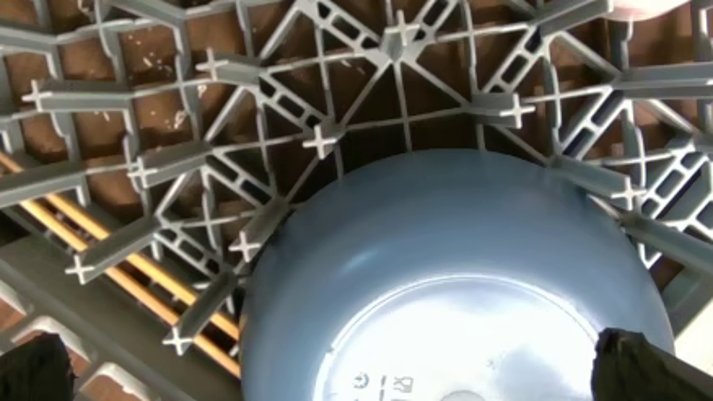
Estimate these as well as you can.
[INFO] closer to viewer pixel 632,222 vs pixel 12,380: Pixel 12,380
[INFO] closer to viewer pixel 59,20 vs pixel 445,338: Pixel 445,338
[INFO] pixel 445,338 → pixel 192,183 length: 6.5 in
